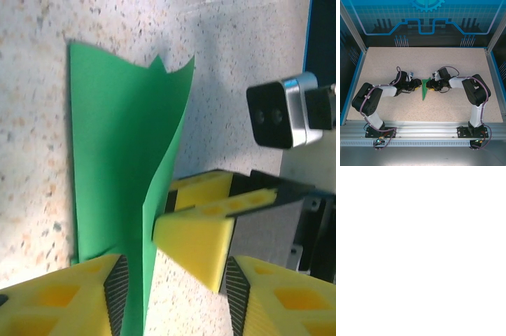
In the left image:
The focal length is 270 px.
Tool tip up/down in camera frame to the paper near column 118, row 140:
up
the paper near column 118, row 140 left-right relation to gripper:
left
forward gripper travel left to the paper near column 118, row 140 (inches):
2.7
